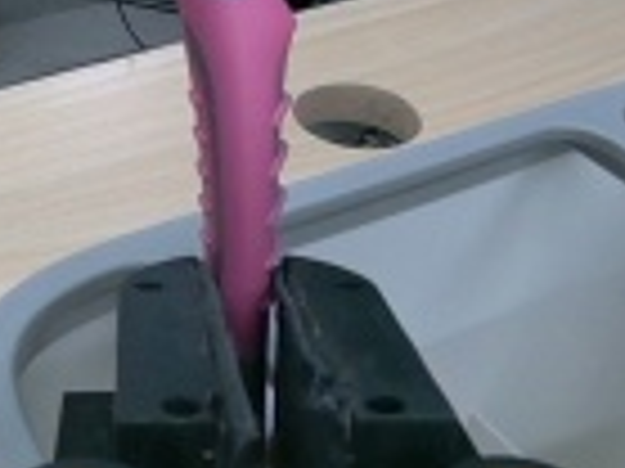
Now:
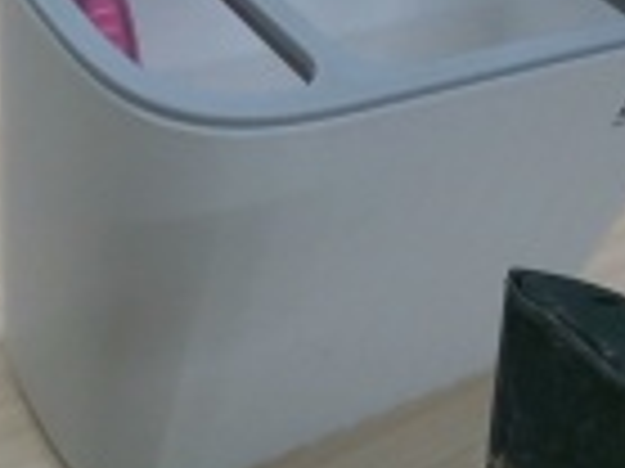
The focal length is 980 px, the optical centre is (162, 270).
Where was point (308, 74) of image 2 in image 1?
out of view
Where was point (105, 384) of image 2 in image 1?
out of view
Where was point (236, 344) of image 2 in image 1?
out of view
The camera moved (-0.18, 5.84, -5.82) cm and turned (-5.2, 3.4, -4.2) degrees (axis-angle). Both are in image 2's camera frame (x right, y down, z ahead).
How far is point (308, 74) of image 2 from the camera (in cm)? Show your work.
Same point in image 1: out of view, so can't triangulate
Estimated depth ≈ 16.0 cm
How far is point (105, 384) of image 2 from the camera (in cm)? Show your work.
Same point in image 1: out of view, so can't triangulate
Estimated depth ≈ 19.6 cm
